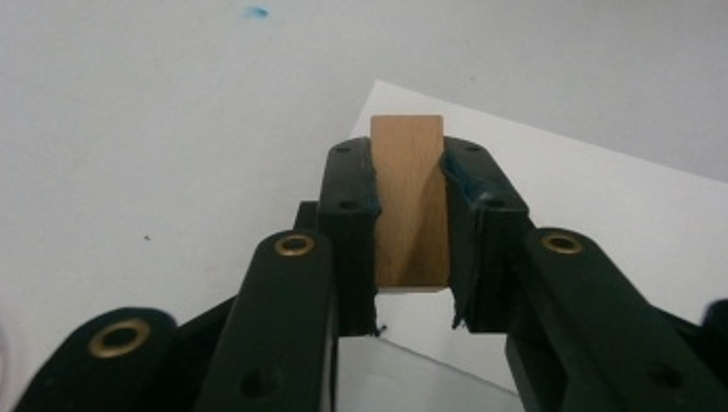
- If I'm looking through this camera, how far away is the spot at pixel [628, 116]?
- Around 0.180 m.
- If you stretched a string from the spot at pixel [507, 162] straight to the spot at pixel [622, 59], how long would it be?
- Around 0.072 m.
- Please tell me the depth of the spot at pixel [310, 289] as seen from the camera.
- Around 0.067 m.
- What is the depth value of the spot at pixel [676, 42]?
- Around 0.190 m.
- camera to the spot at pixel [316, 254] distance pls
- Around 0.076 m.
